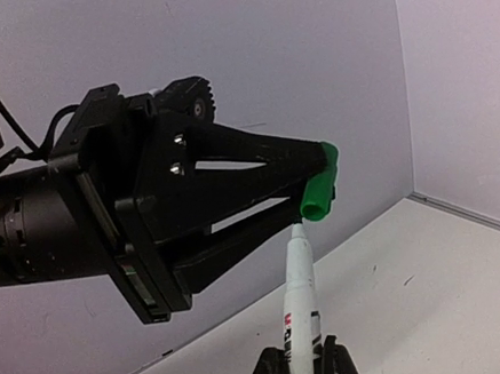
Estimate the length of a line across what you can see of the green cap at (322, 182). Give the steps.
Real span ≈ 1.2 cm
Edges: (310, 178), (336, 188)
Span in the image = √((336 − 310)² + (188 − 178)²) = 28 px
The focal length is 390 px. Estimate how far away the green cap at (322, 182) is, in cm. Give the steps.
Depth = focal length × real span / span in the image = 390 × 1.2 / 28 = 16.7 cm
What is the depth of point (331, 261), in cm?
64.5
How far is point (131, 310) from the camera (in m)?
0.494
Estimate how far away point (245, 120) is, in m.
0.557
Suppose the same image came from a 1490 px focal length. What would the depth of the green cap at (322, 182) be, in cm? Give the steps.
Depth = focal length × real span / span in the image = 1490 × 1.2 / 28 = 63.9 cm
